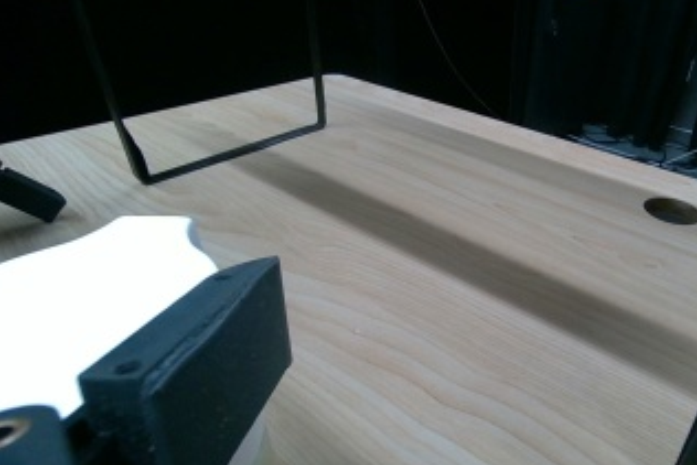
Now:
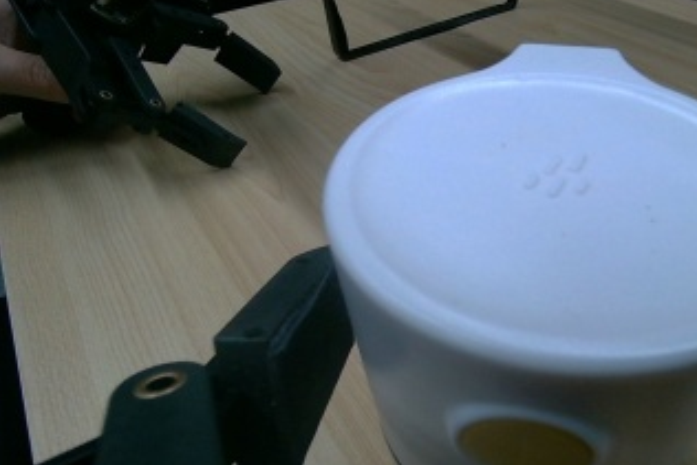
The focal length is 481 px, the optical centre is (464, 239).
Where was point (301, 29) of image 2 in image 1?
[106, 155]
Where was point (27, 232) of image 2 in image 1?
out of view
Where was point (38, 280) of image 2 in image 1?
out of view
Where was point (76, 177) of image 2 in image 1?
out of view
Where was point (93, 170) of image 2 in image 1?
out of view
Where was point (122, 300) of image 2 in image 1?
out of view
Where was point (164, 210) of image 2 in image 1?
out of view
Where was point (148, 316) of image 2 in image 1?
out of view
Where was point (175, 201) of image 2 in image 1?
out of view
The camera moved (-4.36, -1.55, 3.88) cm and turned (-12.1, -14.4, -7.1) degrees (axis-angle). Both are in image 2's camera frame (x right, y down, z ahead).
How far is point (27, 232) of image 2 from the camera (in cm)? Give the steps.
Match in image 1: out of view, so can't triangulate
Estimated depth ≈ 19.4 cm
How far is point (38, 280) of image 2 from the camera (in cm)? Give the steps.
Match in image 1: out of view, so can't triangulate
Estimated depth ≈ 17.6 cm
